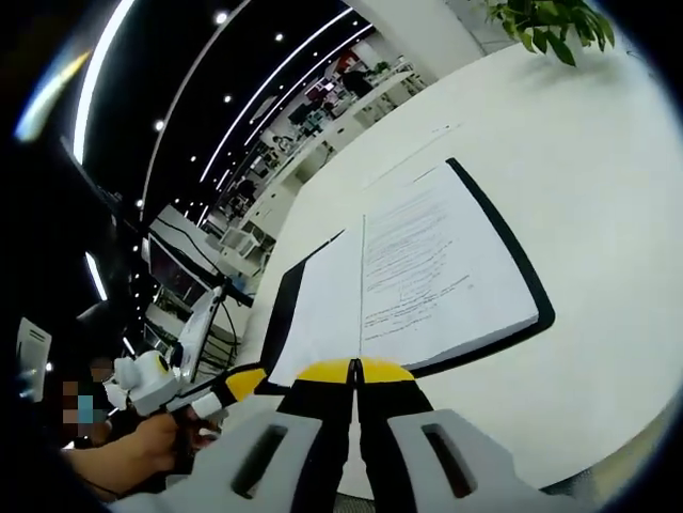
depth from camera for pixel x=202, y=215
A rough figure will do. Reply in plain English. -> Somewhere near 4984mm.
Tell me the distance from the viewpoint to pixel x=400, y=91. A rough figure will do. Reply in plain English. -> Close to 3673mm.
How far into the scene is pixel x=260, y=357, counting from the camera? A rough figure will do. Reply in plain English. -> 427mm.
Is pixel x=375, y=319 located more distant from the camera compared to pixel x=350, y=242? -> No.
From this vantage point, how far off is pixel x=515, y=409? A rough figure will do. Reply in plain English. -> Pixel x=515, y=409 sits about 105mm away.
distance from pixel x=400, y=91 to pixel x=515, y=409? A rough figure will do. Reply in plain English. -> approx 5231mm
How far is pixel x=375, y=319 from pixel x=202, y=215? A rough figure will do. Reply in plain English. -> My estimate is 6322mm.
